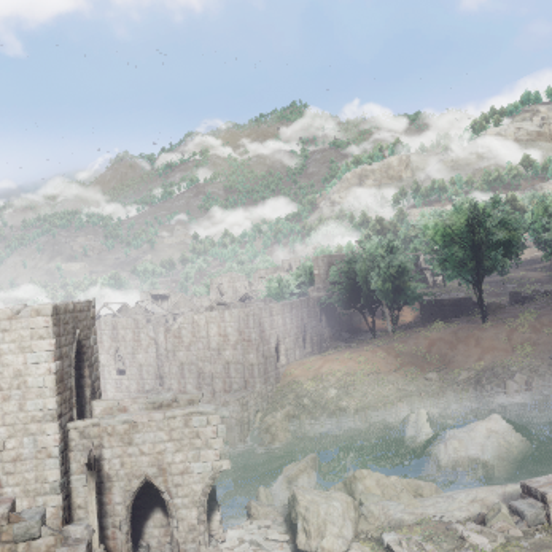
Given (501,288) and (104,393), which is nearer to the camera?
(104,393)

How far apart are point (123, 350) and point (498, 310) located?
129ft

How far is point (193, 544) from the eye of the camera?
2000 centimetres

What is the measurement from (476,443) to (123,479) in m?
21.3

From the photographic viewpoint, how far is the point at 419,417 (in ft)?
126

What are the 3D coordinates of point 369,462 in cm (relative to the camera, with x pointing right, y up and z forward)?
(574, -1148, 3323)

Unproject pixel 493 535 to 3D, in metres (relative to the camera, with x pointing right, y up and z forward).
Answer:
(6.79, -8.08, 17.17)

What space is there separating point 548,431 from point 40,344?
32.1 meters

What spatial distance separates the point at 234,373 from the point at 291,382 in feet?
19.2

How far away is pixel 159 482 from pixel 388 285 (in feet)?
132

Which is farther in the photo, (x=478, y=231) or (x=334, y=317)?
(x=334, y=317)

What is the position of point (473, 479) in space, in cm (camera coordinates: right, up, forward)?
(1090, -1124, 3012)

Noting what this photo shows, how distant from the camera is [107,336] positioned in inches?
2086

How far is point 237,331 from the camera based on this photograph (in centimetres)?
4671

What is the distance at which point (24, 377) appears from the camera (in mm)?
18455

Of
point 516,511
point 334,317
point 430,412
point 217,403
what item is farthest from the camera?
point 334,317

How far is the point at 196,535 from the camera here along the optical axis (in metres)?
20.0

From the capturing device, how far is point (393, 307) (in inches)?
2213

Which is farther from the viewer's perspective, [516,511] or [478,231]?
[478,231]

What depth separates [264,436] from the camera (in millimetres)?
41249

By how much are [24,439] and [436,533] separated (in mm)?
14593

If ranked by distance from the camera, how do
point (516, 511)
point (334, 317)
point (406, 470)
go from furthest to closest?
point (334, 317)
point (406, 470)
point (516, 511)

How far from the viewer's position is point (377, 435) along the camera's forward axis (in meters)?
38.1
